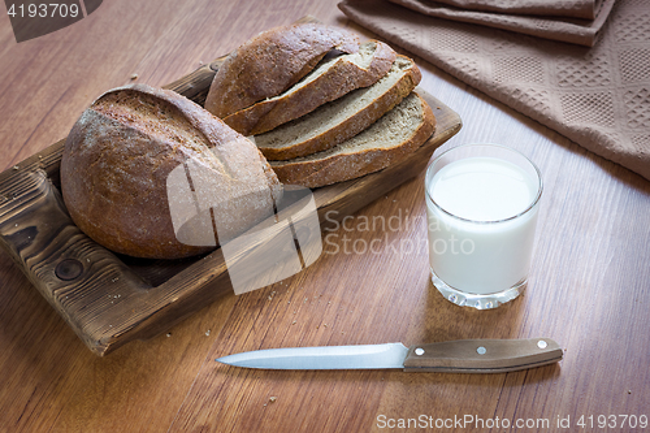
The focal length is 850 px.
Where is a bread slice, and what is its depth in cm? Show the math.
Position in the image: (316, 89)
Endpoints: (234, 129), (393, 51)
Apparent size = sqrt((393 - 234)**2 + (129 - 51)**2) = 177 px
Real size ~ 13.6 cm
Depth = focal length * real size / apparent size = 850 * 13.6 / 177 = 65.3 cm
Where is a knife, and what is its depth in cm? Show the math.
Position in the image: (411, 356)
Endpoints: (216, 359), (562, 354)
Apparent size = sqrt((562 - 216)**2 + (359 - 354)**2) = 346 px
Real size ~ 23.0 cm
Depth = focal length * real size / apparent size = 850 * 23.0 / 346 = 56.5 cm
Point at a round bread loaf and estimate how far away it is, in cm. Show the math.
Position in the image: (163, 176)
Endpoints: (64, 155), (277, 199)
Apparent size = sqrt((277 - 64)**2 + (199 - 155)**2) = 217 px
Real size ~ 15.3 cm
Depth = focal length * real size / apparent size = 850 * 15.3 / 217 = 59.9 cm
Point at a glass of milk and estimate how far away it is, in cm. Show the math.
Position in the image: (481, 223)
Endpoints: (479, 308), (485, 144)
Apparent size = sqrt((485 - 479)**2 + (308 - 144)**2) = 164 px
Real size ~ 10.6 cm
Depth = focal length * real size / apparent size = 850 * 10.6 / 164 = 54.9 cm
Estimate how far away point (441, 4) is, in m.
0.84
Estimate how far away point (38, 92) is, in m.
0.81
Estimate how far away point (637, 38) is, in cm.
76.4
